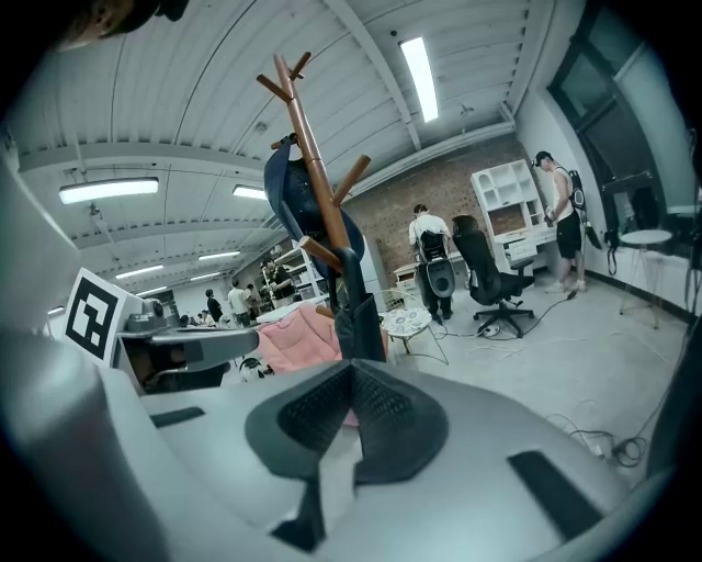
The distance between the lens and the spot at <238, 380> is 1.73 meters.
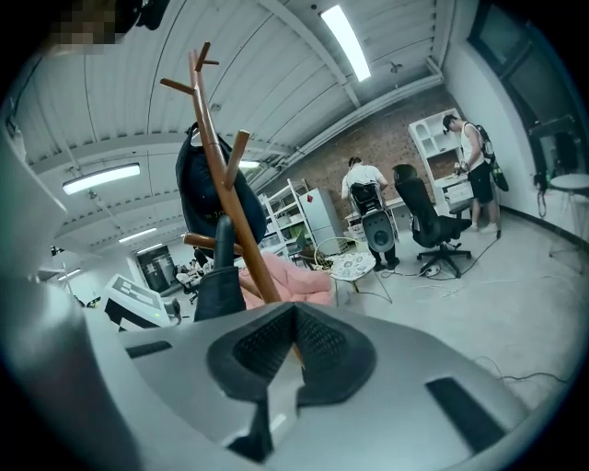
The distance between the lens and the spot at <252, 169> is 3.12 meters.
